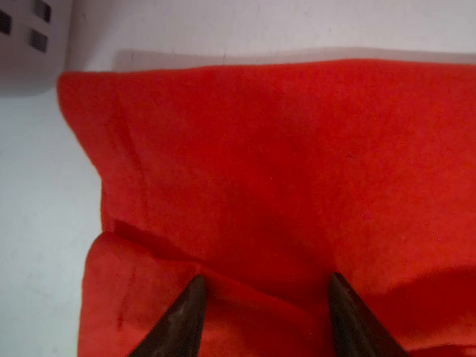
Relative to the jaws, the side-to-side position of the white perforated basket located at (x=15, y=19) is 8 centimeters left.
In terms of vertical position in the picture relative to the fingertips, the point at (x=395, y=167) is further up.
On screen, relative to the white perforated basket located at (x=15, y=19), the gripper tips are lower.
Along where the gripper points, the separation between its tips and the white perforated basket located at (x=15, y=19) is 2 centimeters.
